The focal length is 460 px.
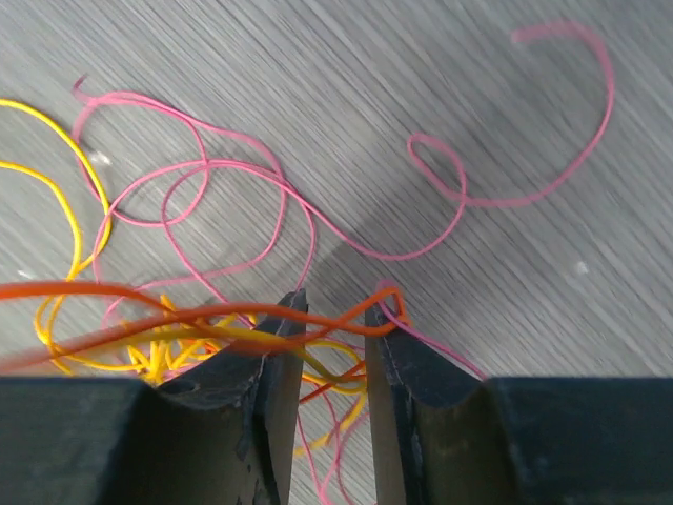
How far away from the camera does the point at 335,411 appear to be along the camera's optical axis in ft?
0.588

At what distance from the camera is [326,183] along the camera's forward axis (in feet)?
0.513

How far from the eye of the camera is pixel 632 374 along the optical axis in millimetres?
156

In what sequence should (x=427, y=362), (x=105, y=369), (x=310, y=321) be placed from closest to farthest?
(x=427, y=362) → (x=310, y=321) → (x=105, y=369)

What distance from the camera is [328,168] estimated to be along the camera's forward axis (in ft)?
0.509

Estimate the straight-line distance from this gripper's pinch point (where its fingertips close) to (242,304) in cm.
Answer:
3.8

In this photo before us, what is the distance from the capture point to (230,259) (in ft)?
0.557

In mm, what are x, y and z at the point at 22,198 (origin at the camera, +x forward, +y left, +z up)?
(178, 123, 21)

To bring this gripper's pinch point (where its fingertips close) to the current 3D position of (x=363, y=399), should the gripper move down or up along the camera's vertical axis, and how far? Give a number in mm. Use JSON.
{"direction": "down", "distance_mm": 39}

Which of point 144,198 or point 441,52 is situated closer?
point 441,52

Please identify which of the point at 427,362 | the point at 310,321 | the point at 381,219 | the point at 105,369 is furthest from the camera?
the point at 105,369

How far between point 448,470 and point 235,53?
0.468 feet

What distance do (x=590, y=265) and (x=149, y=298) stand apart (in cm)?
16.0

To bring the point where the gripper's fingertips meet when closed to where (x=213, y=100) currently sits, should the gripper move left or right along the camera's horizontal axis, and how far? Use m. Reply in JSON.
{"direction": "left", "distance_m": 0.041}

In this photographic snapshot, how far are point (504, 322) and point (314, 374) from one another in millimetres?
73

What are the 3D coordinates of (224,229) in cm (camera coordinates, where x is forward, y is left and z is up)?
(16.7, 4.1, 0.8)

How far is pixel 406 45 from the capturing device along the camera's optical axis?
14.1 cm

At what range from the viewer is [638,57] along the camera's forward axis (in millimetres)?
131

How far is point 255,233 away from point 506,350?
3.92 inches

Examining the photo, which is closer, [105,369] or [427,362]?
[427,362]

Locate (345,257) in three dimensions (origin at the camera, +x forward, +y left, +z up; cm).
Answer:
(16.2, -0.3, -0.2)

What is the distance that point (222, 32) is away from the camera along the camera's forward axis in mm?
149

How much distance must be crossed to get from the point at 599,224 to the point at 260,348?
116 mm

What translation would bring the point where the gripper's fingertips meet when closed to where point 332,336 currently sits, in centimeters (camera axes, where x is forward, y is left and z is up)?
(2.0, 0.0, -1.4)

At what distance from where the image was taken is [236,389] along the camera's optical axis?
73 mm

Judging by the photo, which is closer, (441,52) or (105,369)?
(441,52)

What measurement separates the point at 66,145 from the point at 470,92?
145 millimetres
